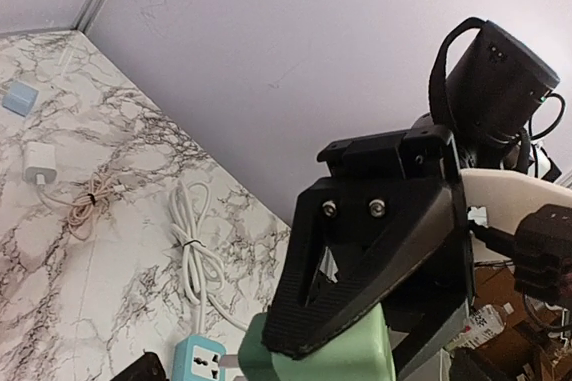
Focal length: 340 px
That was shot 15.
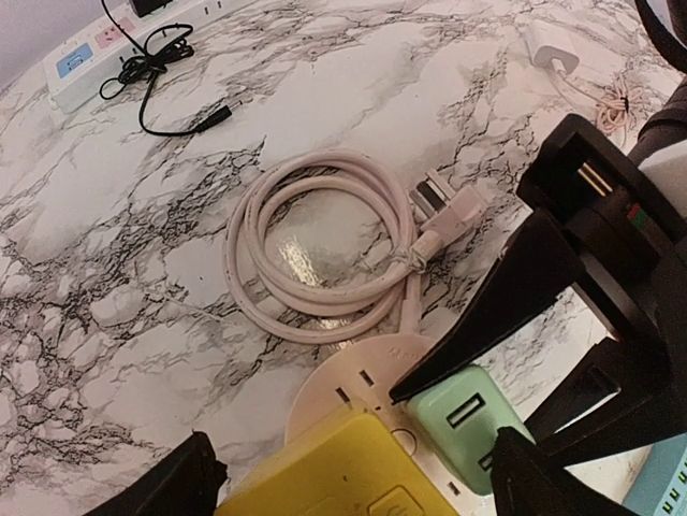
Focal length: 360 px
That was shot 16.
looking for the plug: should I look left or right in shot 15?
left
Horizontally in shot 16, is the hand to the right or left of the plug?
left
